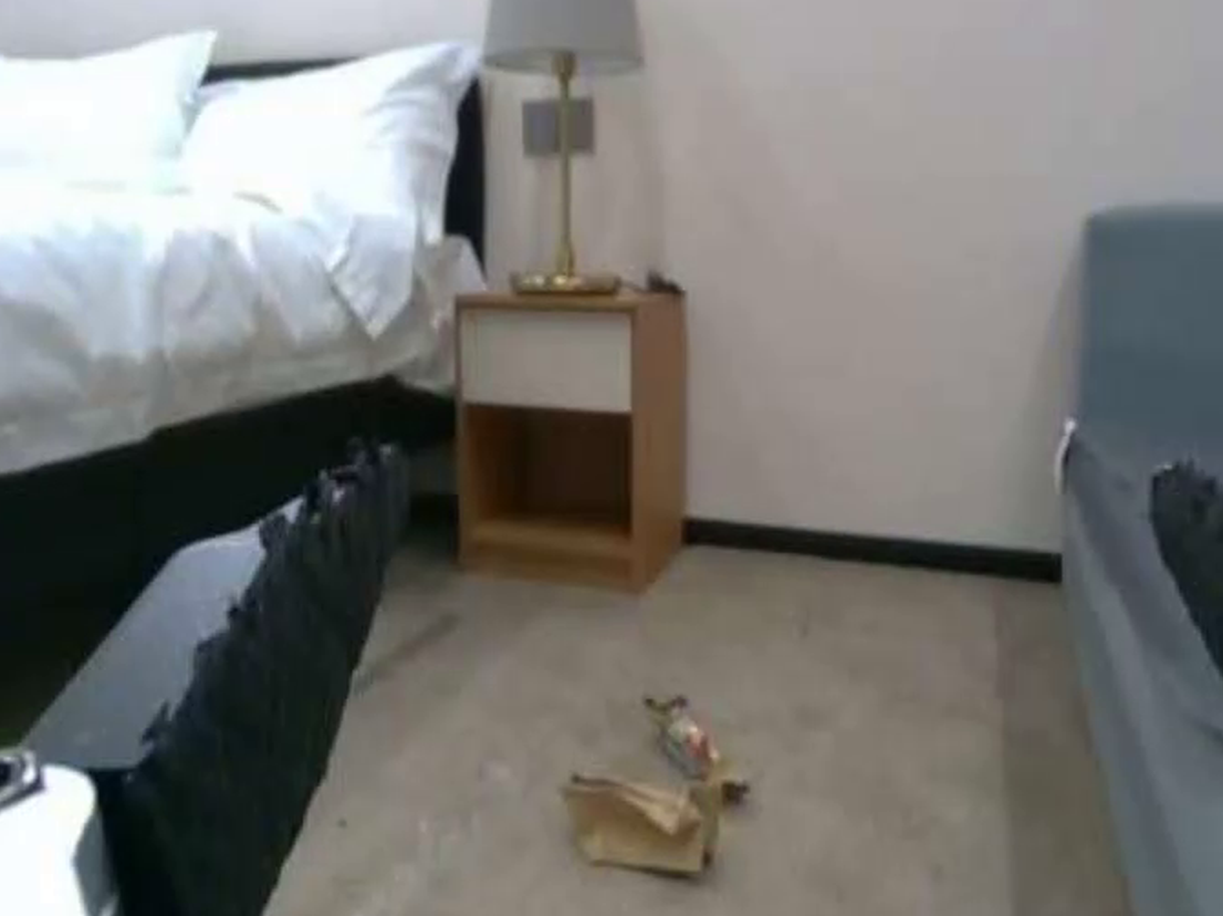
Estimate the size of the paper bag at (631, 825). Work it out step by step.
True span ~ 17.2 cm
Edges: (571, 821), (717, 831)
Span in pixels = sqrt((717 - 571)**2 + (831 - 821)**2) = 146 px
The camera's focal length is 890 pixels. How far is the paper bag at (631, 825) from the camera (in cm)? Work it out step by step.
Distance from the camera = focal length * true span / span in pixels = 890 * 17.2 / 146 = 104.8 cm
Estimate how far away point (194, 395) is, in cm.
123.5
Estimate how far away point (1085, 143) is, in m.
1.749
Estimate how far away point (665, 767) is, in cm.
120.8
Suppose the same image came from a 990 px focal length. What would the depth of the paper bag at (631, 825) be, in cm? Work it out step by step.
Distance from the camera = focal length * true span / span in pixels = 990 * 17.2 / 146 = 116.6 cm
